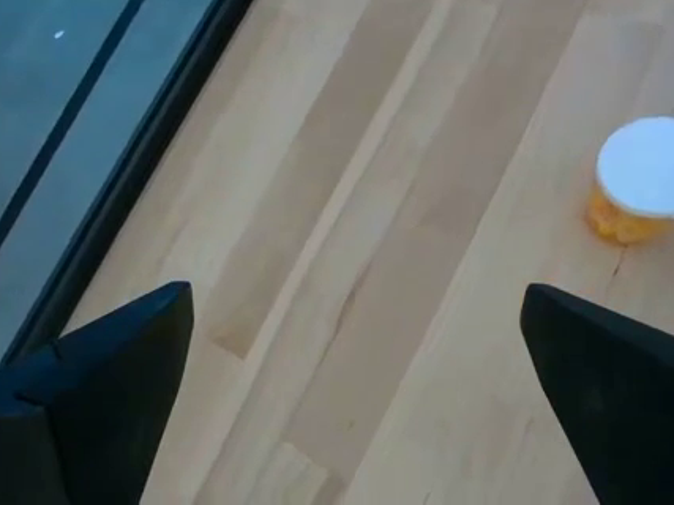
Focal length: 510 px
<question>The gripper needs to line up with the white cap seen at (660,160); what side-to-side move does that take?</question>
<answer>14.0 centimetres to the right.</answer>
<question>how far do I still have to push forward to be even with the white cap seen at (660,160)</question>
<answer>11.8 centimetres.</answer>
